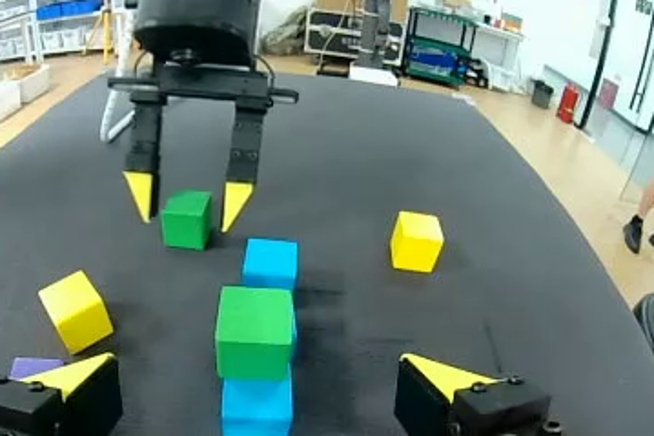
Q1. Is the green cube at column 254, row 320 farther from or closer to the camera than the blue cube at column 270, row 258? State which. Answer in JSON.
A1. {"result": "closer"}

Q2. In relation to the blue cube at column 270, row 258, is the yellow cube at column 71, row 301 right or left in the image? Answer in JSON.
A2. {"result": "left"}

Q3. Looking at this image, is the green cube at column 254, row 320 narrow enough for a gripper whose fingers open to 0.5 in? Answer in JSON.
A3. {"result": false}

